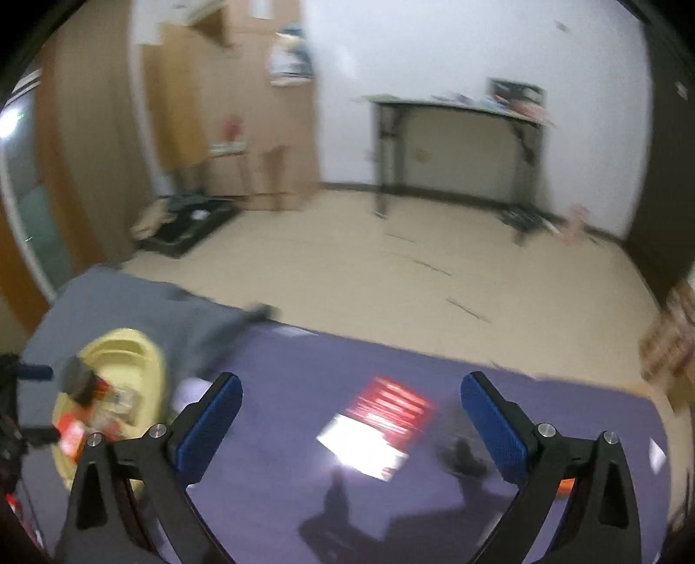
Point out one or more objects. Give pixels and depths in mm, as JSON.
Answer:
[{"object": "black desk", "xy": [460, 108], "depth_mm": 956}]

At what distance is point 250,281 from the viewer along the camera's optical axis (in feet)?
3.994

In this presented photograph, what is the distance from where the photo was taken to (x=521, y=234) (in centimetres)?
129.8

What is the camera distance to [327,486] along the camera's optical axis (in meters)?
0.216

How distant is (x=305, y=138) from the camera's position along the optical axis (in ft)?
5.216

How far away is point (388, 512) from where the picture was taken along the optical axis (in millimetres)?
187

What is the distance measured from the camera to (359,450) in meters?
0.241

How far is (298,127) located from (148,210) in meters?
1.242

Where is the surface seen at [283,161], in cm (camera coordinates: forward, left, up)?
(154.9, 40.5, 84.4)

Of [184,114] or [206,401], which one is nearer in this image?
[206,401]

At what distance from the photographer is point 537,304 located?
0.950m

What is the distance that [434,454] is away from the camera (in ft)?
0.741

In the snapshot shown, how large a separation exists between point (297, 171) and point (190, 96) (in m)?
0.969

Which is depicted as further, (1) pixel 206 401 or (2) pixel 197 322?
(2) pixel 197 322

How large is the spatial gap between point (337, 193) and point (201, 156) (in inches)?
41.13

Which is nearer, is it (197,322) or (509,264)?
(197,322)

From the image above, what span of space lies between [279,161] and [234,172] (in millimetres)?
404

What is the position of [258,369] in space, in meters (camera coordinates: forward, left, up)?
(0.328, 0.114, -0.097)
